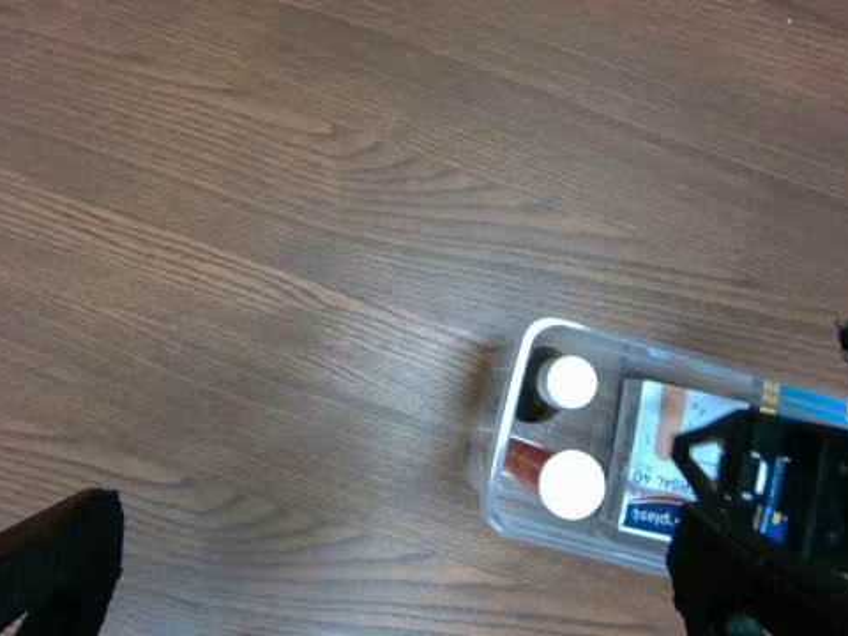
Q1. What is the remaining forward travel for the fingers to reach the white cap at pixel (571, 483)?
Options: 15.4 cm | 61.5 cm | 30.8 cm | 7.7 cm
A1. 15.4 cm

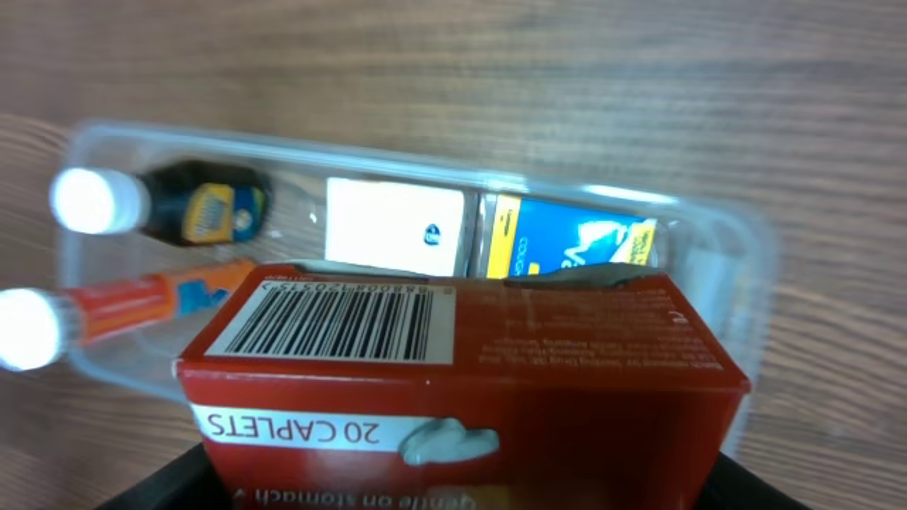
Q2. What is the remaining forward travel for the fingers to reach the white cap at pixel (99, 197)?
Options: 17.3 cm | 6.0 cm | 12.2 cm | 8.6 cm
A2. 12.2 cm

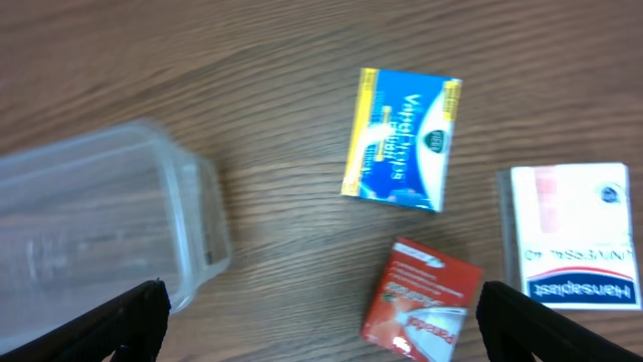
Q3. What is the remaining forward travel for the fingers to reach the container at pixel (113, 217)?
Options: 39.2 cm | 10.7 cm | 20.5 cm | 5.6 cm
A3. 20.5 cm

